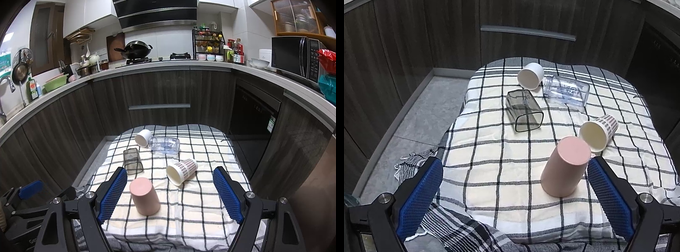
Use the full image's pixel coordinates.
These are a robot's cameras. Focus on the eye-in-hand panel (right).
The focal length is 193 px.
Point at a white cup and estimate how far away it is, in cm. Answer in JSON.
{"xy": [530, 75], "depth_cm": 54.4}
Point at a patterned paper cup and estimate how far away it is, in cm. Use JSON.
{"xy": [597, 132], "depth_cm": 39.1}
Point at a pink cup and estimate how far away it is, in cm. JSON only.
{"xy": [565, 171], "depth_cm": 28.3}
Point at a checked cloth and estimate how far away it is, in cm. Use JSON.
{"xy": [504, 169], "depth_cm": 37.4}
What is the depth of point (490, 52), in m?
1.24
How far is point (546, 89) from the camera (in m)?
0.57
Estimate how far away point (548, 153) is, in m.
0.41
